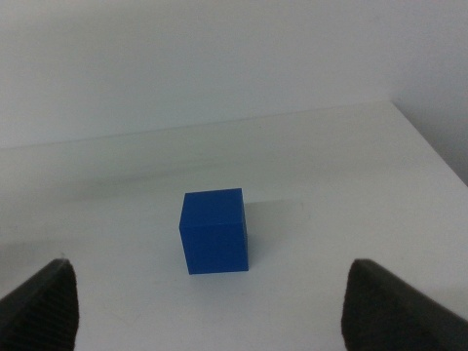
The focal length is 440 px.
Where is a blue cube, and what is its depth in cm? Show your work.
Location: (214, 231)
Opposite edges: (209, 191), (217, 272)
Size in the image = √((217 − 209)² + (272 − 191)²) = 81 px
True size ≈ 6.6 cm
Depth = focal length × true size / size in the image = 440 × 6.6 / 81 = 35.9 cm
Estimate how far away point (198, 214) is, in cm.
34.6
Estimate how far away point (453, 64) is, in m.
0.582
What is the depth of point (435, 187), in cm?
42.3
